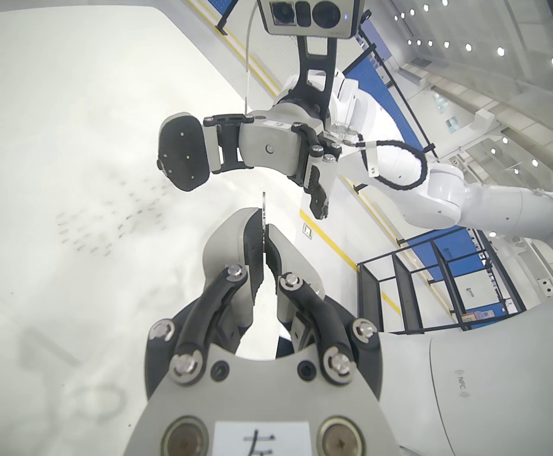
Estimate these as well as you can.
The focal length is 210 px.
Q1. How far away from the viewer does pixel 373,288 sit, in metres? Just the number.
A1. 2.411

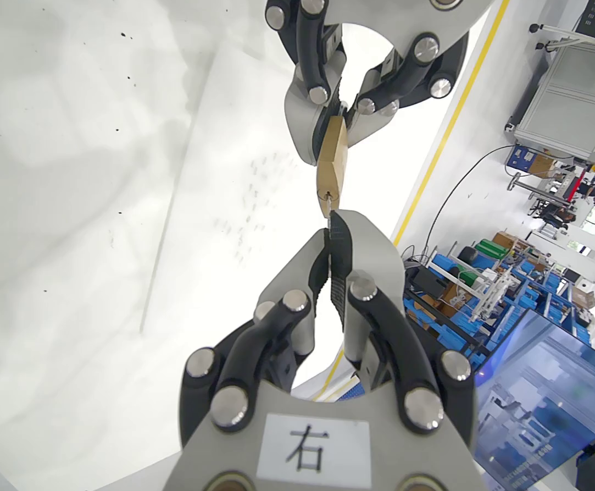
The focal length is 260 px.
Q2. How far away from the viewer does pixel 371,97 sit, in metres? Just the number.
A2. 0.119

